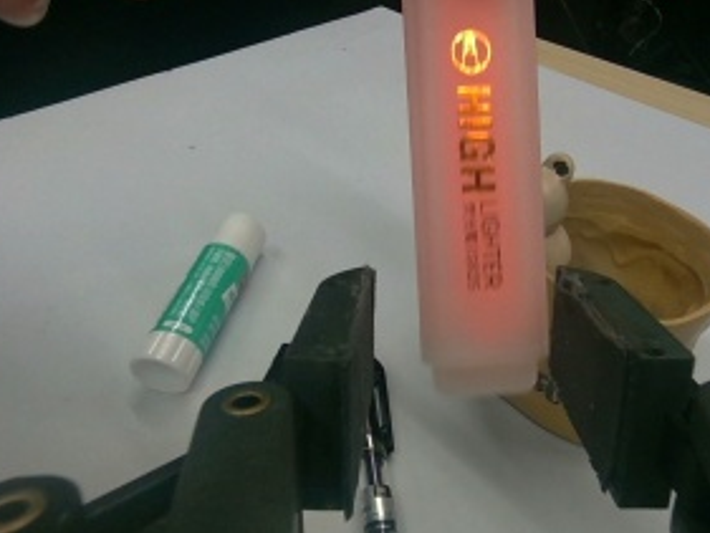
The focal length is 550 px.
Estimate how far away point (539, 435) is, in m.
0.218
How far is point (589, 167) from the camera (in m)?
0.361
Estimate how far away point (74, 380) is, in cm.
23.9
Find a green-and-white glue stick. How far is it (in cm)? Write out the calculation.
Pixel: (203, 301)
Endpoints: (177, 288), (226, 319)
Size in the image = √((226 − 177)² + (319 − 288)²) = 58 px
Physical size ≈ 2.5 cm
Distance from the camera = focal length × physical size ÷ size in the image = 550 × 2.5 ÷ 58 = 23.7 cm
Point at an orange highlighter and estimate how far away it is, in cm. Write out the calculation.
Pixel: (478, 193)
Endpoints: (412, 188), (541, 181)
Size in the image = √((541 − 412)² + (188 − 181)²) = 129 px
Physical size ≈ 2.4 cm
Distance from the camera = focal length × physical size ÷ size in the image = 550 × 2.4 ÷ 129 = 10.2 cm
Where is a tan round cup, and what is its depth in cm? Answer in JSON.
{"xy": [691, 248], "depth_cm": 19.7}
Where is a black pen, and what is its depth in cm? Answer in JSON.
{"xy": [377, 491], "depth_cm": 19.2}
